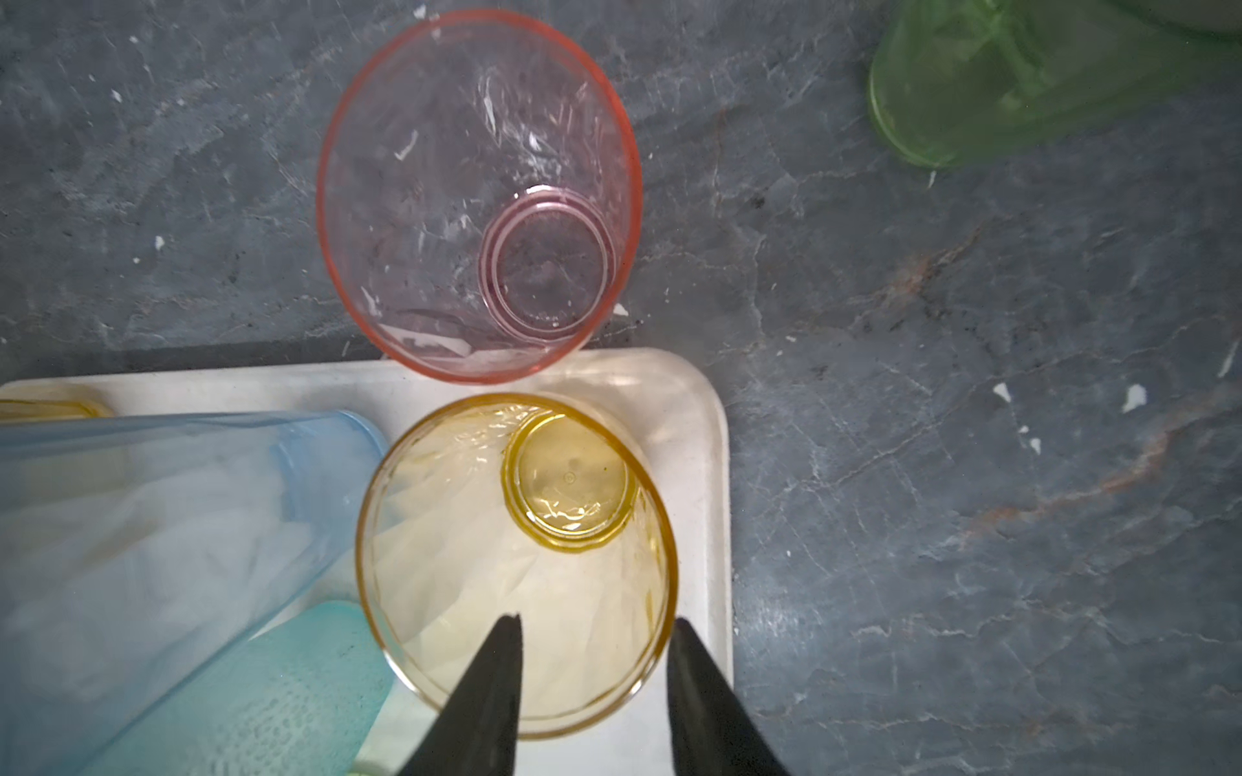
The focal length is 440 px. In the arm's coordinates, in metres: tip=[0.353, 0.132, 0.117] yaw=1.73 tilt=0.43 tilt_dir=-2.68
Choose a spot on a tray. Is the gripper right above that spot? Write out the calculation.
Tray: at (640, 383)
Spot straight below the gripper: (620, 495)
Gap right in the picture ≈ 0.009 m
Gap up in the picture ≈ 0.047 m
Picture right, in the arm's axes = (cos(yaw), sin(yaw)) = (cos(1.73), sin(1.73)) = (-0.159, 0.987)
Picture up, in the arm's axes = (-sin(yaw), cos(yaw)) = (-0.987, -0.159)
Move = gap right × picture right + gap up × picture up = 0.009 × (-0.159, 0.987) + 0.047 × (-0.987, -0.159) = (-0.048, 0.001) m
Target = tip + move = (0.353, 0.132) + (-0.048, 0.001) = (0.305, 0.133) m
Distance to move = √((-0.048)² + 0.001²) = 0.048 m
Lined up (within 0.02 m)? 0.048 ≥ 0.02, so no
